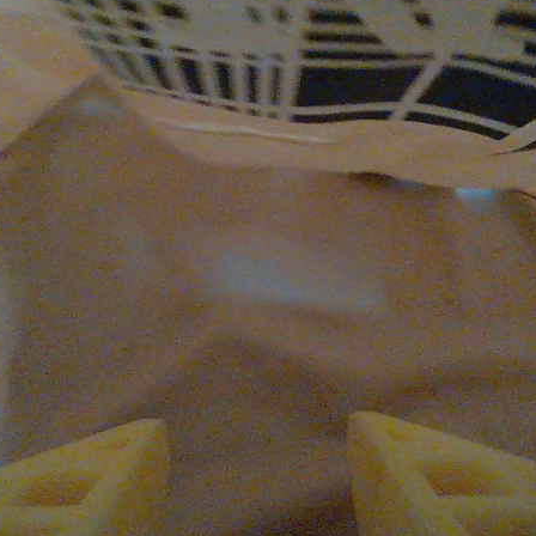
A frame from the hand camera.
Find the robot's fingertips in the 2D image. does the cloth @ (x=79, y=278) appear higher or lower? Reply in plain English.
In the 2D image, the cloth @ (x=79, y=278) appears higher than the robot's fingertips.
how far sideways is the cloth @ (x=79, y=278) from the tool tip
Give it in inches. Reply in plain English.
The lateral move that lines the hand up with the cloth @ (x=79, y=278) is 2.2 inches left.
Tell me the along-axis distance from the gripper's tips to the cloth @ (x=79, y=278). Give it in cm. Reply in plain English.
The cloth @ (x=79, y=278) lies ahead of the gripper tips, along the gripper axis, by 6.1 centimetres.
